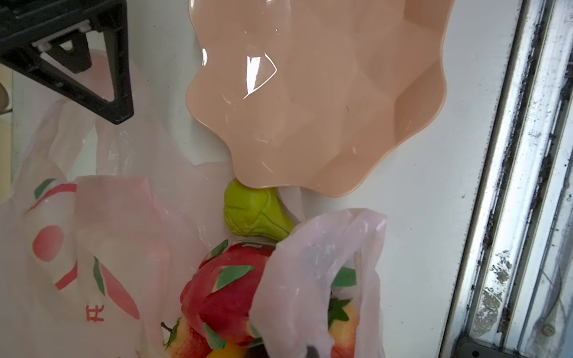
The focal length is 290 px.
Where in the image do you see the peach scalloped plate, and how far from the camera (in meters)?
(334, 74), 0.311 meters

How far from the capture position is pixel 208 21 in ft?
1.01

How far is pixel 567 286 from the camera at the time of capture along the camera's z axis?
0.24m

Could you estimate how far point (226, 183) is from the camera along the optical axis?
361 millimetres

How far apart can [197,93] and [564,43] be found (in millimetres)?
333

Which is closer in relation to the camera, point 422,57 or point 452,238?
point 422,57

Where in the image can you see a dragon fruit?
[227, 295]

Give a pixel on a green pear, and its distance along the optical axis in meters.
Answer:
[256, 213], 0.302 meters

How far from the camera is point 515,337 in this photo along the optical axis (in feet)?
0.83

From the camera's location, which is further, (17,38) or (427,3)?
(427,3)

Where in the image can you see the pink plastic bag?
(87,255)

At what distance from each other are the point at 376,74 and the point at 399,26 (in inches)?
1.65

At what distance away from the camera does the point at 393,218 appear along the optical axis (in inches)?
11.71

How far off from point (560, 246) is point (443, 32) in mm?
202

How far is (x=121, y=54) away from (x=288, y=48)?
0.17 m

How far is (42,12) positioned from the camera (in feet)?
0.53

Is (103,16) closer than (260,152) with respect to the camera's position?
Yes

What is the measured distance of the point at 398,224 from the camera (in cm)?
29.6

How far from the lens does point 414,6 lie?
0.832 ft

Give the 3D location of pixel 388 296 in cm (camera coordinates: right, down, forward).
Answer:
(11.0, 11.9, 30.1)

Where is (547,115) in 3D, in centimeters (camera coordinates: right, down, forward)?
(22.9, -5.1, 24.7)
